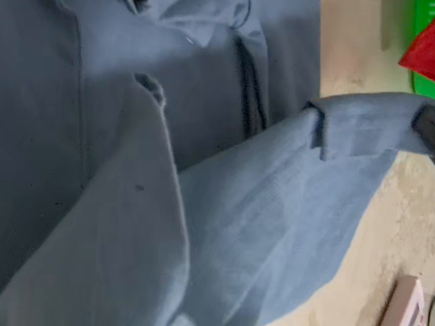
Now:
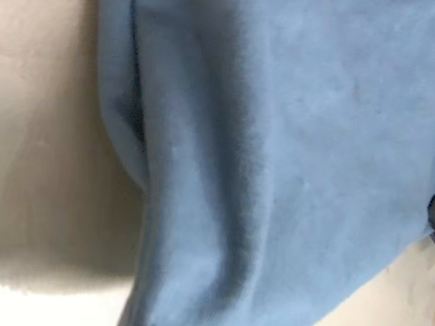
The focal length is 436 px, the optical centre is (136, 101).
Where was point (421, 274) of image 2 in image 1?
[326, 303]
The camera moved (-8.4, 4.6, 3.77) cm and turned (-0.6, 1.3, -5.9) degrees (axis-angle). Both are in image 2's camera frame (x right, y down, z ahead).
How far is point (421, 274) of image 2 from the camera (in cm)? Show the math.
Same point in image 1: (326, 303)
Lens distortion: small, but non-square pixels can throw off triangulation
Depth ~ 33.5 cm
